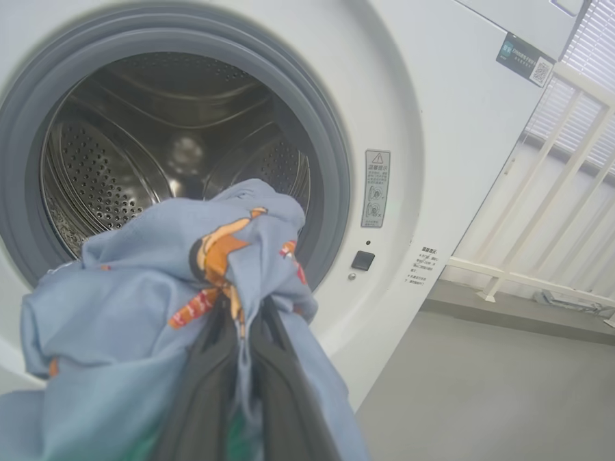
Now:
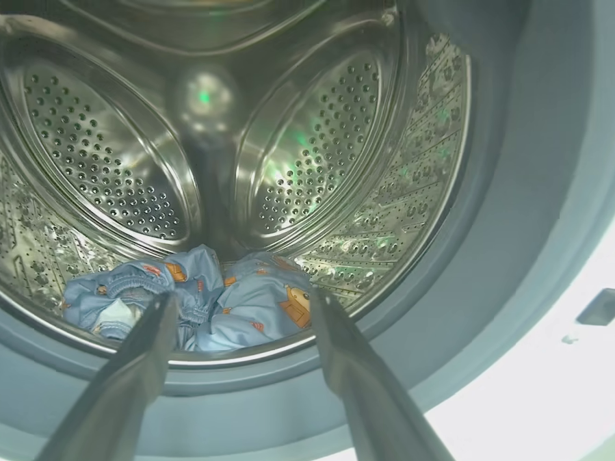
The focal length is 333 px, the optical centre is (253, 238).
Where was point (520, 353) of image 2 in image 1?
[329, 284]
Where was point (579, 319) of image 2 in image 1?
[352, 266]
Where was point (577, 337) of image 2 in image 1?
[354, 276]
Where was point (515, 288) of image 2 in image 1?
[315, 245]
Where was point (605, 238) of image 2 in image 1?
[347, 224]
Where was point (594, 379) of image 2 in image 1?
[370, 302]
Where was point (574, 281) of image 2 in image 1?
[341, 244]
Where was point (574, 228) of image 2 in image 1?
[328, 217]
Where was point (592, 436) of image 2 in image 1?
[383, 344]
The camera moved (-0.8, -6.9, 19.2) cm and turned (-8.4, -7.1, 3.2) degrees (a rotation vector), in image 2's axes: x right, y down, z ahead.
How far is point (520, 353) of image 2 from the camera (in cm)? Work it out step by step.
Match in image 1: (329, 284)
Lens distortion: too large to triangulate
Depth by eye ~ 17.0 cm
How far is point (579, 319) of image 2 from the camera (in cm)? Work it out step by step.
Match in image 1: (352, 266)
Lens distortion: too large to triangulate
Depth by eye ~ 15.8 cm
